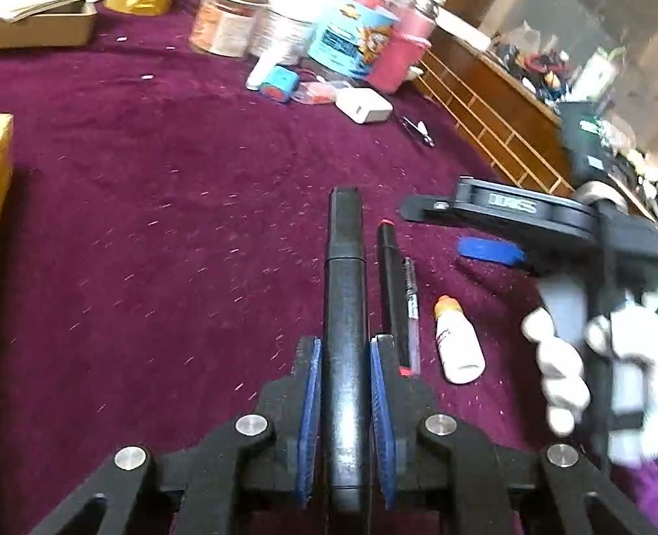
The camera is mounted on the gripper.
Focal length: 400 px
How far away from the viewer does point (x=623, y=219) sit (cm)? approximately 16.4 cm
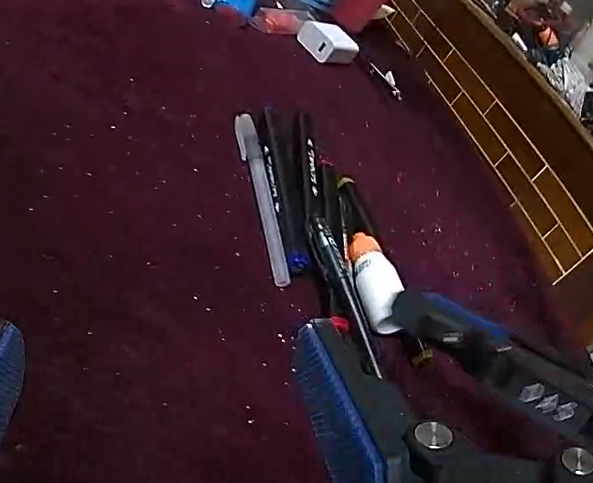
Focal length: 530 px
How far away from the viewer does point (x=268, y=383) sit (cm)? approximately 24.8 cm
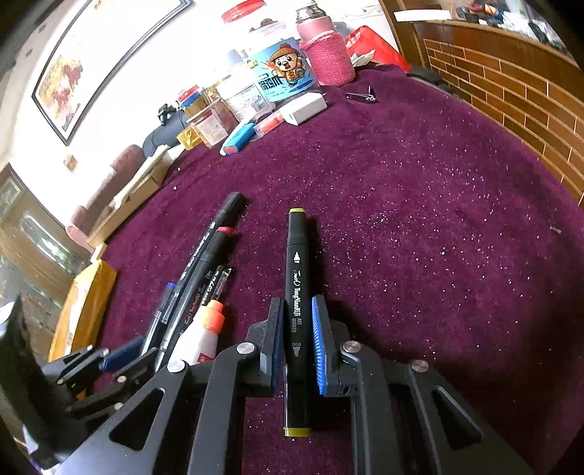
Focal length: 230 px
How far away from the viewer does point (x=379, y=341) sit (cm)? approximately 10.0 cm
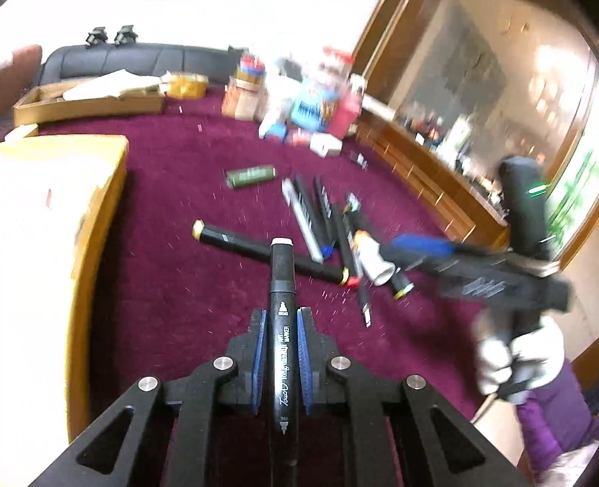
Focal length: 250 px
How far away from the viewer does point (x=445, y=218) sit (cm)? approximately 94.7 cm
